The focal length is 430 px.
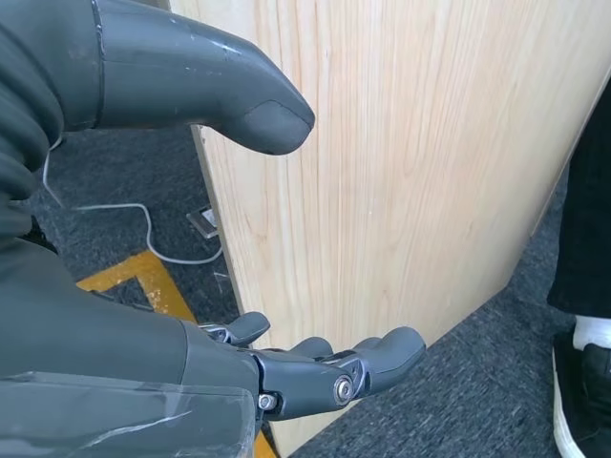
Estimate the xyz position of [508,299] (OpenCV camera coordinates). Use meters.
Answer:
(0.408, 0.141, 0.849)

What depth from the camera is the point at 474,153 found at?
1.631 feet

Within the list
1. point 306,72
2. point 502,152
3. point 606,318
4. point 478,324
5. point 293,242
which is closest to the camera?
point 306,72

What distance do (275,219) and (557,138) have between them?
1.525ft

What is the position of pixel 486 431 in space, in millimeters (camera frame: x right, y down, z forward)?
(295, 331, 688)

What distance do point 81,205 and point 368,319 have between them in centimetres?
71.9

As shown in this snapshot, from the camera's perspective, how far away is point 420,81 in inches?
14.98

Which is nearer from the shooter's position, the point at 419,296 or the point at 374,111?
the point at 374,111

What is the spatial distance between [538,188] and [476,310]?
0.916 ft

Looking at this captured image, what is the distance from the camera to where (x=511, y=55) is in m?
0.43

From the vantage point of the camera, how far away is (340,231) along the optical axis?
434 mm

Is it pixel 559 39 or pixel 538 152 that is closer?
pixel 559 39

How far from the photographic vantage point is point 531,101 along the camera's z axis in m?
0.50

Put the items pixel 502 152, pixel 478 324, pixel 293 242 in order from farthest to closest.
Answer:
1. pixel 478 324
2. pixel 502 152
3. pixel 293 242

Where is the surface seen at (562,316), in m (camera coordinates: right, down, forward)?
(0.508, 0.173, 0.828)

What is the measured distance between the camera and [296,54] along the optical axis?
296 mm

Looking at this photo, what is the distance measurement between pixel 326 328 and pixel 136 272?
487mm

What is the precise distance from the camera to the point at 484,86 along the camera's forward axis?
17.18 inches

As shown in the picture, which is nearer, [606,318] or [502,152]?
[502,152]

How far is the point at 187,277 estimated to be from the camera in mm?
851

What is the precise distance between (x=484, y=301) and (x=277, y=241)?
600 mm

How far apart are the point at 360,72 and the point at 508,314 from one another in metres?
0.67

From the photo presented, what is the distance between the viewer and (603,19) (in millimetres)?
491
